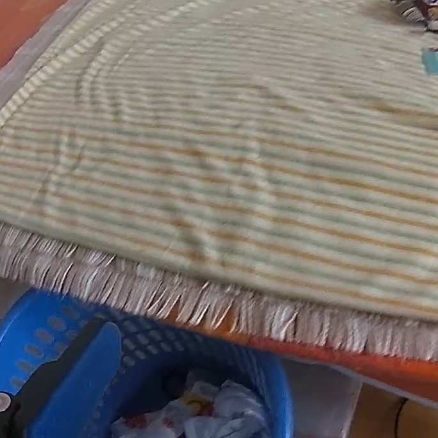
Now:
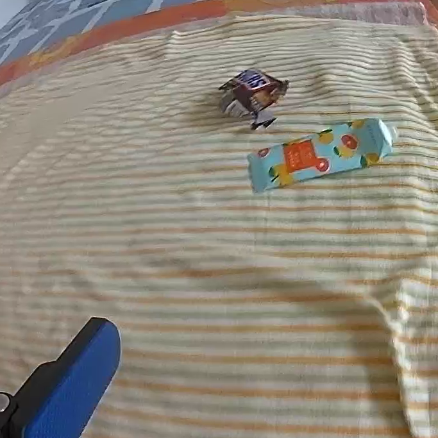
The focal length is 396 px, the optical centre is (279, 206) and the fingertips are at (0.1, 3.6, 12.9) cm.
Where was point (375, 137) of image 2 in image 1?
out of view
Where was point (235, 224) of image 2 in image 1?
[414, 87]
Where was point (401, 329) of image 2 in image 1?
out of view
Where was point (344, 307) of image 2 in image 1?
out of view
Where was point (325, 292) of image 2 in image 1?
out of view
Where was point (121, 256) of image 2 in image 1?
[313, 85]
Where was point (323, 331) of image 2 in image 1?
out of view
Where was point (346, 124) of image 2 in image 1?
out of view
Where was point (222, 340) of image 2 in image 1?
[412, 158]
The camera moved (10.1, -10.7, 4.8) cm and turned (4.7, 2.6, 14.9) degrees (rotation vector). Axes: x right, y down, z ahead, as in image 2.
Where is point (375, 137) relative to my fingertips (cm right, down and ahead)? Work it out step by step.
In image 1: out of view, so can't triangulate
Depth by eye: about 27.4 cm
Right of the camera: about 6.9 cm
Down from the camera: about -4.9 cm
From the fingertips = (right, down, depth) - fingertips = (6.9, -4.9, 27.4) - (0.1, 3.6, 12.9) = (6.8, -8.5, 14.5) cm
Between the fingers? no
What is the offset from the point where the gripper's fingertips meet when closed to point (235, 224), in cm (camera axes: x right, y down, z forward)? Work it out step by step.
In image 1: (414, 87)
Lens distortion: too large to triangulate
Depth by eye: about 26.2 cm
Right of the camera = (x - centre x) * depth / focal length = (235 - 279) * 26.2 / 396 = -2.9 cm
Down from the camera = (y - centre y) * depth / focal length = (224 - 206) * 26.2 / 396 = 1.2 cm
From the fingertips = (right, down, depth) - fingertips = (-2.9, 1.2, 26.2) - (0.1, 3.6, 12.9) = (-3.0, -2.4, 13.3) cm
Between the fingers? no
